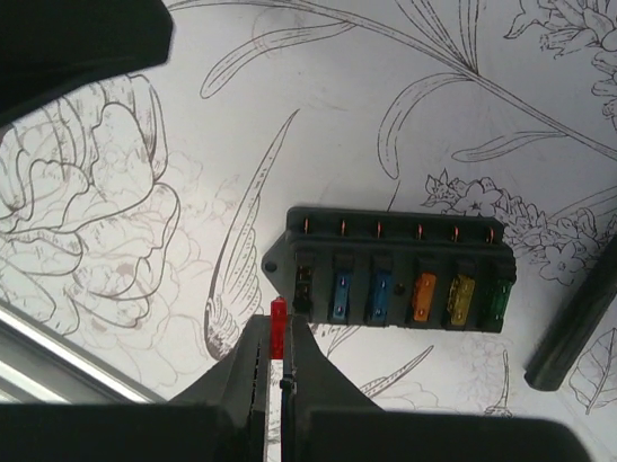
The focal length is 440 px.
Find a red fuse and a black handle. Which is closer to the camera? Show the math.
Red fuse: at (280, 312), depth ≈ 13.9 cm
Black handle: at (573, 327), depth ≈ 20.2 cm
Compare the depths: 13.9 < 20.2
Closer to the camera: red fuse
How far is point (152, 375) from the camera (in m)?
0.231
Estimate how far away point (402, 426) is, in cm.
3.3
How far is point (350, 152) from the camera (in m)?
0.189
